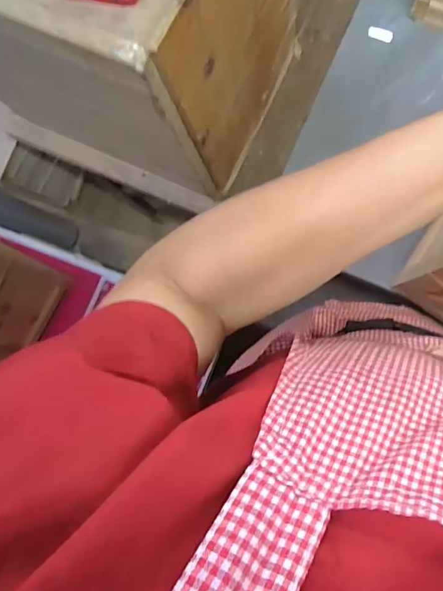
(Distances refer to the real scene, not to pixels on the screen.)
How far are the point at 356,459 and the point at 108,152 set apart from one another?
0.630m

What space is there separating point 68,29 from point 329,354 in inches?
13.24

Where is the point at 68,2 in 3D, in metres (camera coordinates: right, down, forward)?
(-0.122, -0.241, 0.377)

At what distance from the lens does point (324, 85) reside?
0.694 meters

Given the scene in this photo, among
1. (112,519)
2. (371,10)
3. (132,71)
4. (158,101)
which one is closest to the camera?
(112,519)

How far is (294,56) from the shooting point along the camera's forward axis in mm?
711

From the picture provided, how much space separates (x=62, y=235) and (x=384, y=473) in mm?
1371

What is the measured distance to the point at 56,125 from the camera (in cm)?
70.0

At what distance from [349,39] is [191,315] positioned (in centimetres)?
62.9

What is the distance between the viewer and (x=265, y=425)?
0.634ft

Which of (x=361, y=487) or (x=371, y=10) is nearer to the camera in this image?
(x=361, y=487)

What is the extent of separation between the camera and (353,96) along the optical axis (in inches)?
26.93

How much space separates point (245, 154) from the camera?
71.9cm

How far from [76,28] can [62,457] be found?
34.7cm

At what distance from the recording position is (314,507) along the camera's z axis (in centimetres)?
17.3

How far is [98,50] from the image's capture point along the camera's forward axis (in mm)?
375

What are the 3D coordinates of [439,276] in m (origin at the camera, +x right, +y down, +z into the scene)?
(0.208, -0.019, 0.410)

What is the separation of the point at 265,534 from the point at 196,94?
414 mm

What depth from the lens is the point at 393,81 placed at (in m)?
0.671

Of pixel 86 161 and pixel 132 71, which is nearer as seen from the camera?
pixel 132 71

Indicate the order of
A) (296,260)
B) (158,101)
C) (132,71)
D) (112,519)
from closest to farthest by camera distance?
(112,519), (296,260), (132,71), (158,101)

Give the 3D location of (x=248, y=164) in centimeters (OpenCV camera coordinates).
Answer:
(4.8, -21.5, 72.4)

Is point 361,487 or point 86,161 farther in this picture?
point 86,161
